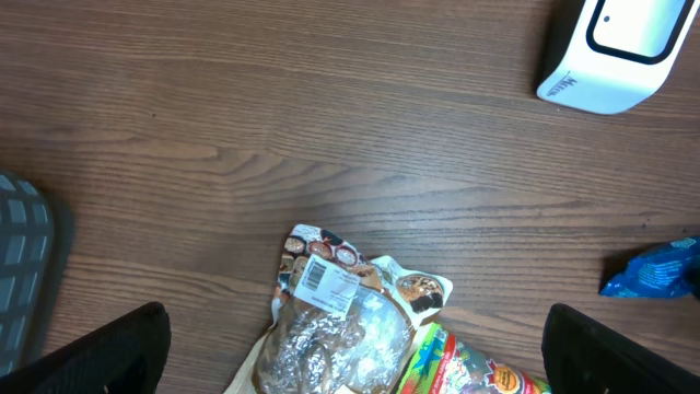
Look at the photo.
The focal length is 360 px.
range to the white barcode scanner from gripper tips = 13.4 inches
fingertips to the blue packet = 14.2 inches
